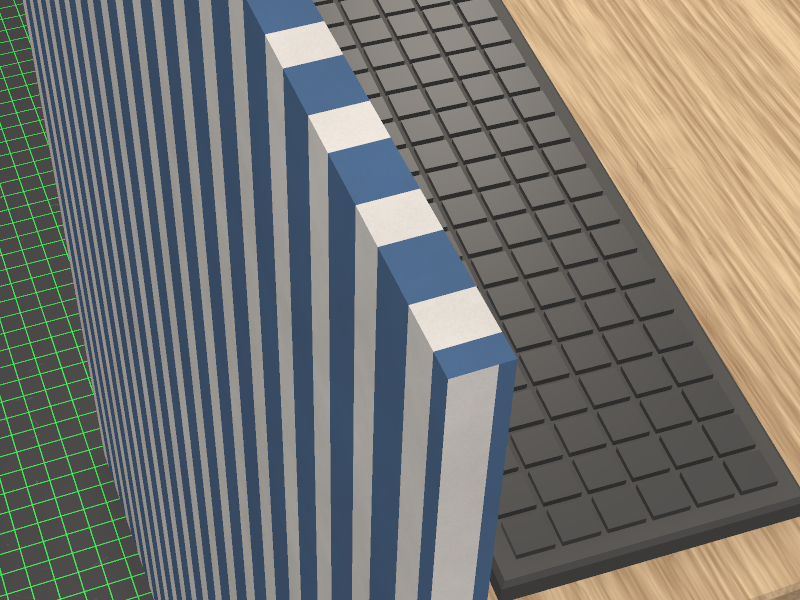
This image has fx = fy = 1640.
Please report the distance between the lens and the keyboard at column 569, row 304. Reply in plain English. It's roughly 70.9cm from the lens.
How far does the spot at pixel column 187, row 368 sit from the keyboard at column 569, row 304? Reply in plain English. The distance is about 27.0cm.
Depth-wise, which is further back, the spot at pixel column 589, row 418 or the spot at pixel column 187, row 368? Reply in plain English. The spot at pixel column 187, row 368 sits farther back.
Give me the range from the camera to the spot at pixel column 631, row 397. Reply in plain English. It's roughly 67.5cm from the lens.
the depth at the spot at pixel column 460, row 35? Reply in plain English. It's roughly 82.4cm from the lens.
In the actual world, the spot at pixel column 589, row 418 is how far from the spot at pixel column 460, row 35? Reply in plain English. Best guess: 24.6cm.
